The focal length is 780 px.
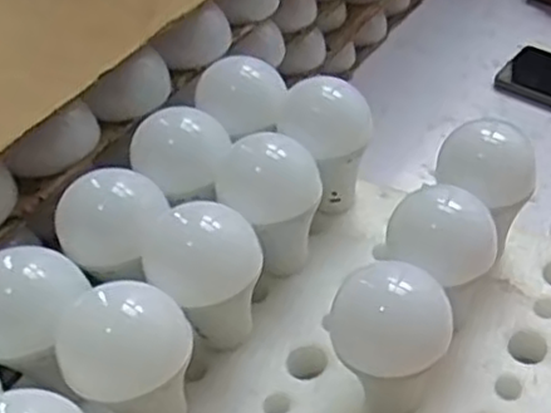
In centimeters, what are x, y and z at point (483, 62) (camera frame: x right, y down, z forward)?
(22.5, -15.6, 82.0)

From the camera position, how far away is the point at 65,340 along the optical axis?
0.43m

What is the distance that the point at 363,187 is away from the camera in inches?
23.78

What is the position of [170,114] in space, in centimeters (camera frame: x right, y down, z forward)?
(-6.6, -6.1, 55.3)

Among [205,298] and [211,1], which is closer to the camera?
[205,298]

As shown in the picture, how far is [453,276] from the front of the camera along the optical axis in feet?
1.44

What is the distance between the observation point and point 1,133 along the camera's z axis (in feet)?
1.65

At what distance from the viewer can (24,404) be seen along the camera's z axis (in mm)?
401

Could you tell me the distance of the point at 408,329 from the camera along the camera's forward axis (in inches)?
15.87

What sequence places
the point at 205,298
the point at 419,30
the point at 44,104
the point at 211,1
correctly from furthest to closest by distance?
the point at 419,30 > the point at 211,1 > the point at 44,104 > the point at 205,298

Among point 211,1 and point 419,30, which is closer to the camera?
point 211,1

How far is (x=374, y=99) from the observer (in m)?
0.78

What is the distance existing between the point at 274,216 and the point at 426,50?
40.2 cm

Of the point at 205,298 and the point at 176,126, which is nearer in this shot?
the point at 205,298

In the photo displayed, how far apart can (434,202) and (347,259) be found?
115 millimetres

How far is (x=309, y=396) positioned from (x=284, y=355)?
0.114ft

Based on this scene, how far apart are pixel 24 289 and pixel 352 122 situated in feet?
0.76

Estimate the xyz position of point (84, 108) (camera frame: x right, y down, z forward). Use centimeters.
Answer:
(-12.1, -6.3, 55.7)

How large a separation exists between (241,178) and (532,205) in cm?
29.1

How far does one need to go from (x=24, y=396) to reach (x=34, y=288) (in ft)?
0.23

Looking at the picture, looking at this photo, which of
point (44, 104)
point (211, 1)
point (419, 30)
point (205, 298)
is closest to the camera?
point (205, 298)

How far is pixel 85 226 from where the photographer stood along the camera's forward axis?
0.50 meters

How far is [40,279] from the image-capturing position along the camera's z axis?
0.46m
